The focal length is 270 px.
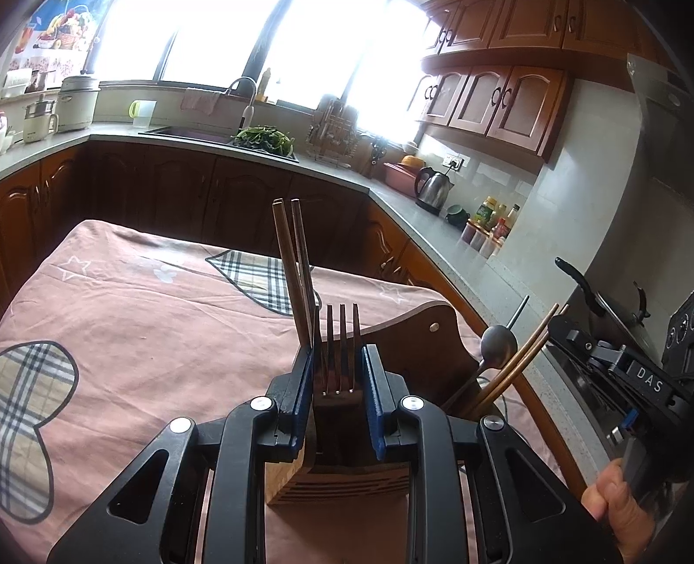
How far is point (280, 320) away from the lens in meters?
0.357

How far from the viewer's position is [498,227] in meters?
1.041

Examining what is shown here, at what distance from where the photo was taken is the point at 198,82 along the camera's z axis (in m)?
1.246

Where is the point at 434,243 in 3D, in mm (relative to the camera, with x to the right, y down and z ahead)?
(279, -122, 830)

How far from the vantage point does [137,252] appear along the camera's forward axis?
334 millimetres

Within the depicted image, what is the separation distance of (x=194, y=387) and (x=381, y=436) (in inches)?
8.93

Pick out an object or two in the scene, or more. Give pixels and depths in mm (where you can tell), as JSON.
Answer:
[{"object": "sink", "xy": [216, 136]}, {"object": "kettle", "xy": [431, 188], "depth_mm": 1353}, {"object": "wooden utensil holder", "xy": [339, 479], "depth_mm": 120}, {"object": "metal fork", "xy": [342, 348], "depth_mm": 133}, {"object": "spoon", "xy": [497, 343], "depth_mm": 182}, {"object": "dark wooden board", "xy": [418, 335], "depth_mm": 157}]

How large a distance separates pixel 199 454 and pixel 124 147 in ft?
4.468

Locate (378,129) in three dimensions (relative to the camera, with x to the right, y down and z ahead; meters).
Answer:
(0.239, -1.120, 1.762)

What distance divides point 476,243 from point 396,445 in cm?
114.1

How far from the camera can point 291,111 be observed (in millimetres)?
1391

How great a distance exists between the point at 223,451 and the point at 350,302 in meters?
0.408

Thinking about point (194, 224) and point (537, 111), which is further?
point (194, 224)

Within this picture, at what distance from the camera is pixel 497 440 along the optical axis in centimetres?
6.0

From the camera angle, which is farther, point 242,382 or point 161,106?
point 161,106

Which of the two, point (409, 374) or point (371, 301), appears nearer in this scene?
point (409, 374)

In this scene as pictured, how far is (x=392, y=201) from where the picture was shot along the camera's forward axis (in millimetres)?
1171

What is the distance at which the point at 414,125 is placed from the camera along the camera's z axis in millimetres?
1795
